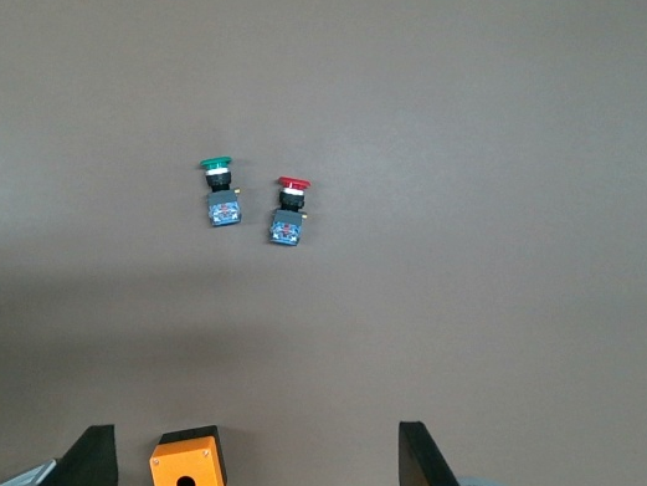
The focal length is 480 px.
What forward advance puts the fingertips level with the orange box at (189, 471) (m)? 0.365 m more.
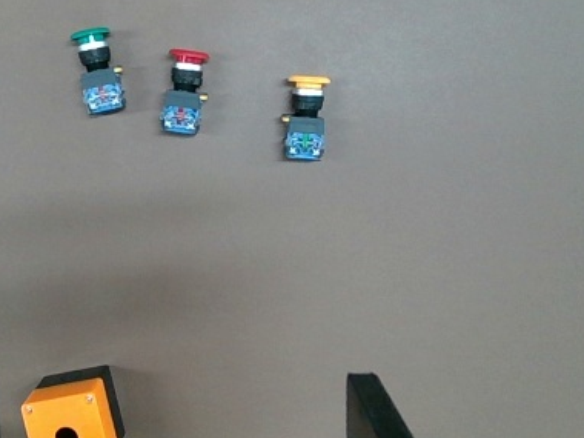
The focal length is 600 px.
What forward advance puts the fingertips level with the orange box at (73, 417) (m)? 0.362 m more.
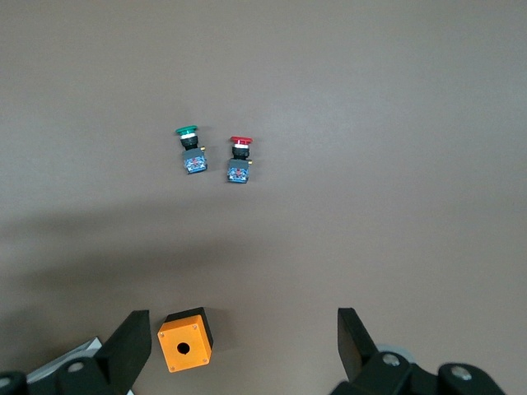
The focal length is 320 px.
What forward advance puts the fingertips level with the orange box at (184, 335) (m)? 0.359 m more.
